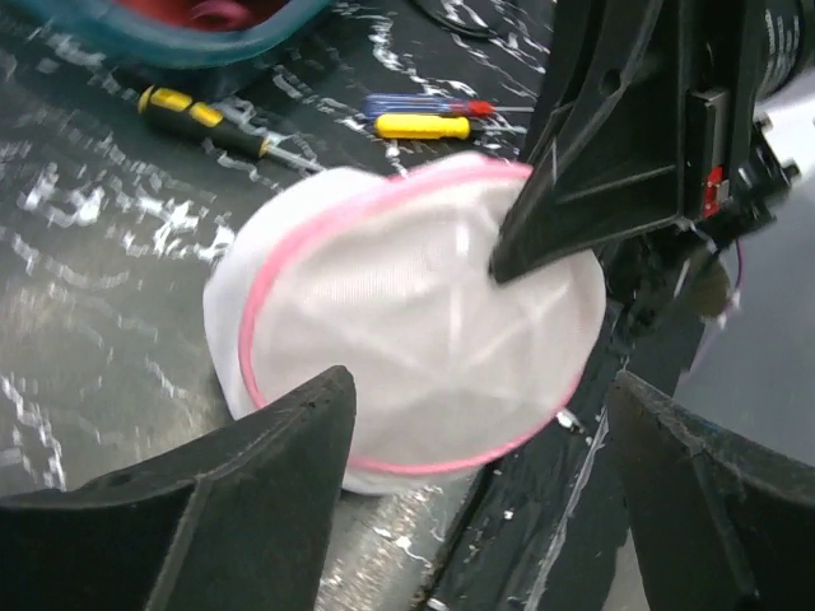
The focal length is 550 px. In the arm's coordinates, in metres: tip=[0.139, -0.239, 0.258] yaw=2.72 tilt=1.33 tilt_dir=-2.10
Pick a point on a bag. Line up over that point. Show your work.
Bag: at (349, 285)
Spot straight below the gripper: (390, 441)
Error right in the image: about -0.031 m
Error up in the image: about 0.044 m
Image right, in the arm's axes = (cos(yaw), sin(yaw)) = (cos(2.72), sin(2.72)) = (-0.912, 0.409)
Image up, in the arm's axes = (-sin(yaw), cos(yaw)) = (-0.409, -0.912)
Move = error right * image right + error up * image up = -0.031 * (-0.912, 0.409) + 0.044 * (-0.409, -0.912) = (0.010, -0.053) m
New position = tip + move = (0.139, -0.239) + (0.010, -0.053) = (0.149, -0.292) m
Length of the move = sqrt(0.010^2 + (-0.053)^2) = 0.054 m
Lined up already (within 0.02 m)? 0.054 >= 0.02, so no
